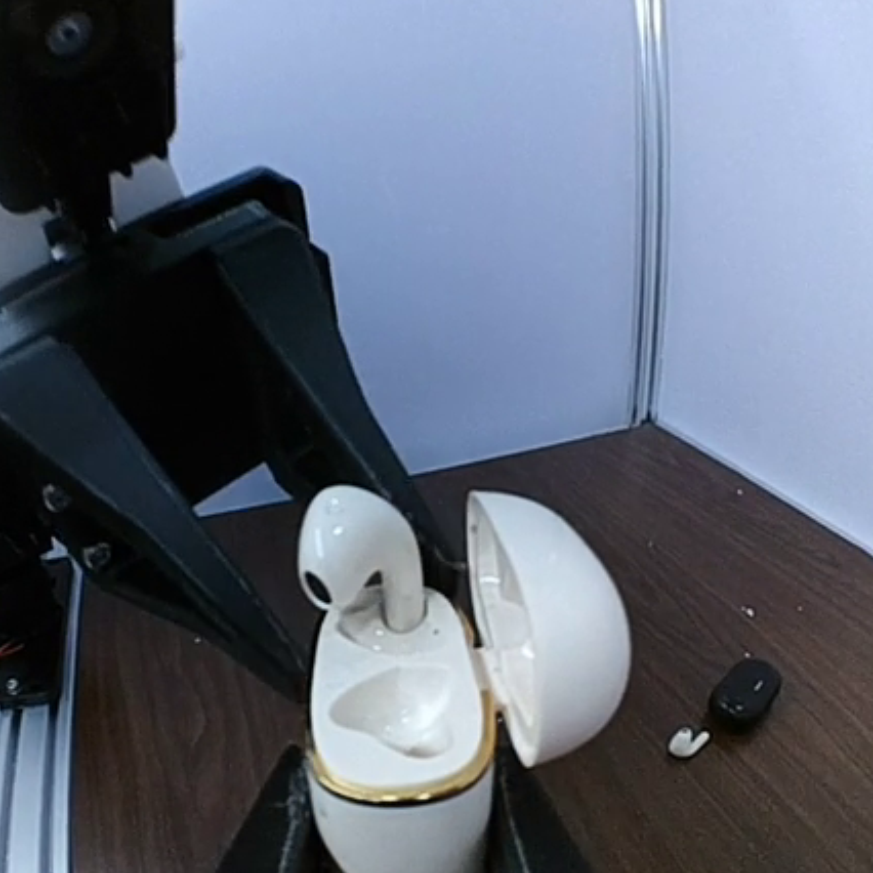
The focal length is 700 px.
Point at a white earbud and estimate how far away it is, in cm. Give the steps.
Position in the image: (359, 537)
Edge pixels: (300, 536), (420, 573)
Span in the image = sqrt((420 - 300)**2 + (573 - 536)**2) = 126 px
True span ~ 1.7 cm
Distance = focal length * true span / span in the image = 700 * 1.7 / 126 = 9.4 cm
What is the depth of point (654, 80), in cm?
75.8
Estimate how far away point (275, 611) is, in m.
0.56
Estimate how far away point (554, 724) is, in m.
0.07
